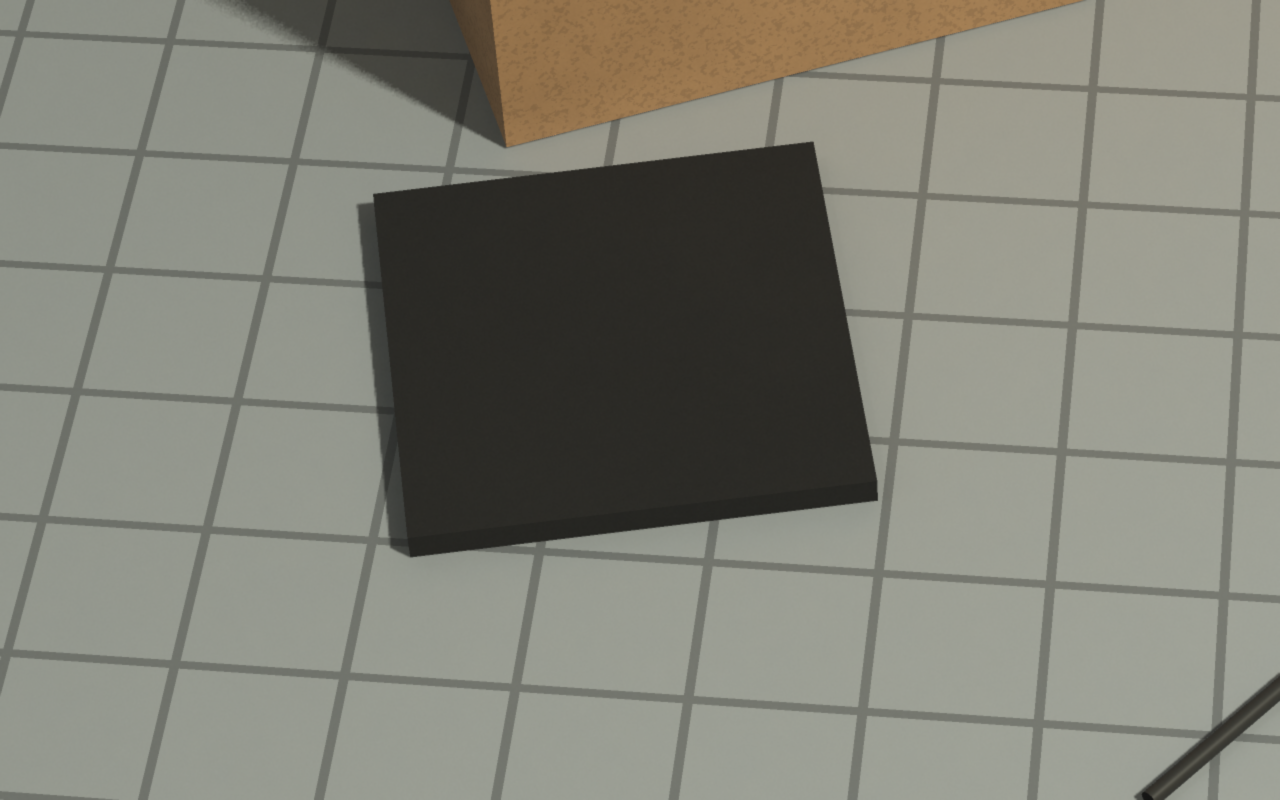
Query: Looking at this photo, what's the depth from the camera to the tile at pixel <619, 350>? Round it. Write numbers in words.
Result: one hundred six centimetres
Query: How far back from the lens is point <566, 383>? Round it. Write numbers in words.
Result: one hundred five centimetres
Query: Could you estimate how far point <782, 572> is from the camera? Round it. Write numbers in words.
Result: one hundred two centimetres
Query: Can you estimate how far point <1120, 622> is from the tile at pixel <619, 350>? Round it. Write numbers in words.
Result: fourteen centimetres
